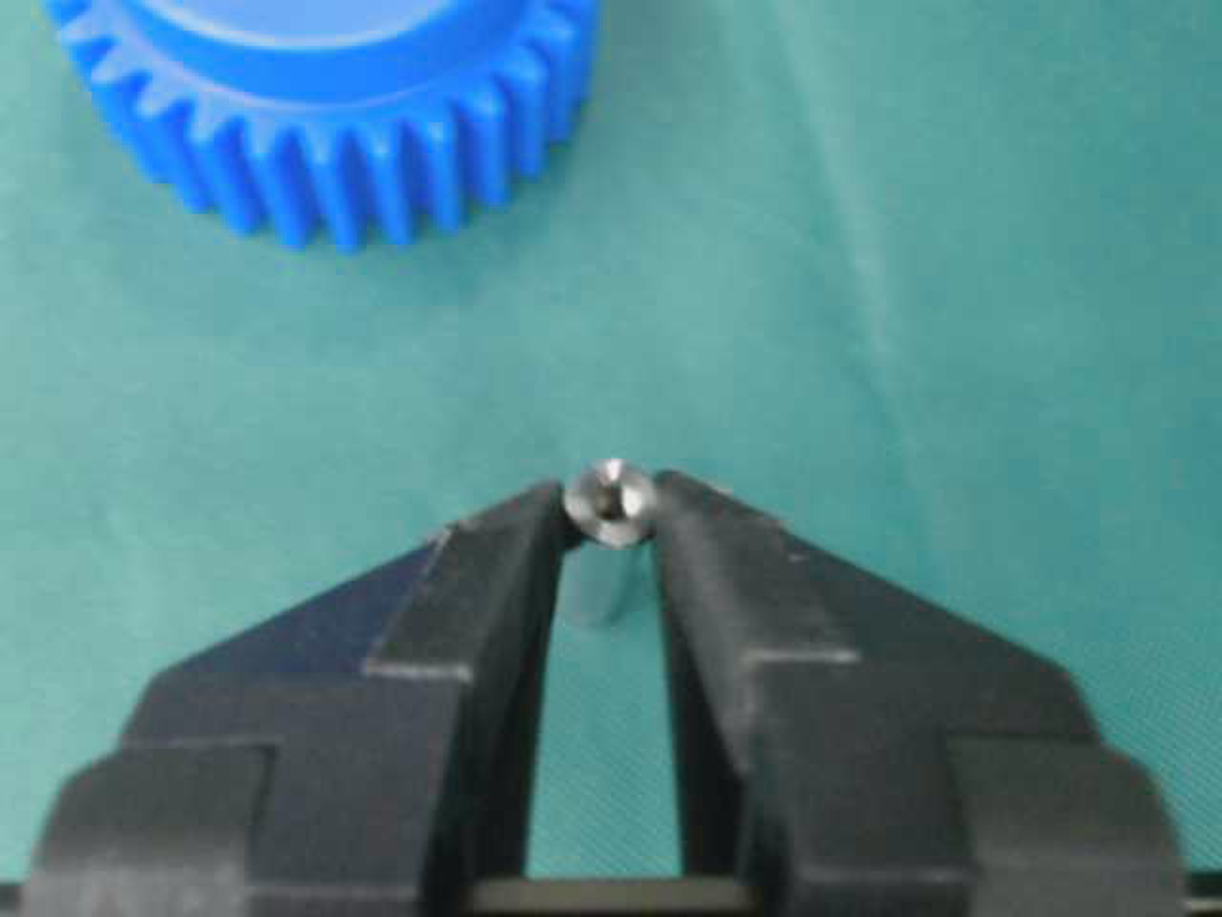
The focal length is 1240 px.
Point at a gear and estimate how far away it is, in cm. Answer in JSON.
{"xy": [346, 115], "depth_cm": 18.7}
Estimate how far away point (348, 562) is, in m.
0.191
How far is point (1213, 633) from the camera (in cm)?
19.5
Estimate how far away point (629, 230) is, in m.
0.213
